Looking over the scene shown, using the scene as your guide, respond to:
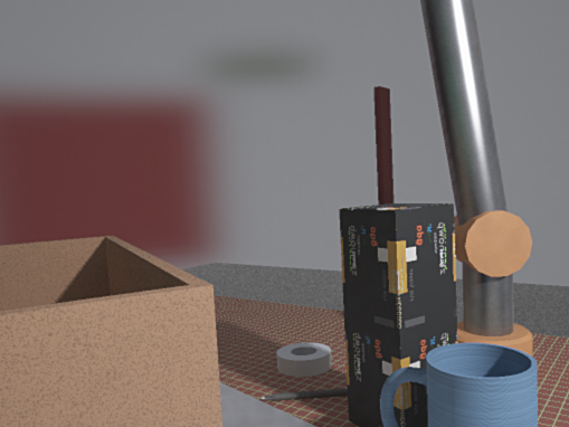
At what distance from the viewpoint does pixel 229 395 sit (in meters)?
0.539

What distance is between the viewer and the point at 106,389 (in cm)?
23.8

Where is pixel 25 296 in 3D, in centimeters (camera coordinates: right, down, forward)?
(-27.5, 9.0, 55.7)

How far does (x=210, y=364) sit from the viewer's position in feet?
0.849

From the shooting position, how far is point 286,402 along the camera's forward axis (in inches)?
20.10

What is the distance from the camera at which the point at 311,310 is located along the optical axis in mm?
881

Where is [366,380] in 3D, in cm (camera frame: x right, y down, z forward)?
(7.1, 14.5, 43.6)

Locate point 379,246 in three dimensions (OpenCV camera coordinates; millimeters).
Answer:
(77, 27, 410)

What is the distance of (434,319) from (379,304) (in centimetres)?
4.9

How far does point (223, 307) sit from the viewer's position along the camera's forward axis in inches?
36.94

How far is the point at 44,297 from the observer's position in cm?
56.4

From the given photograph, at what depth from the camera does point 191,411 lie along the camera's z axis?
0.837 ft

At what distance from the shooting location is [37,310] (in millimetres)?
225
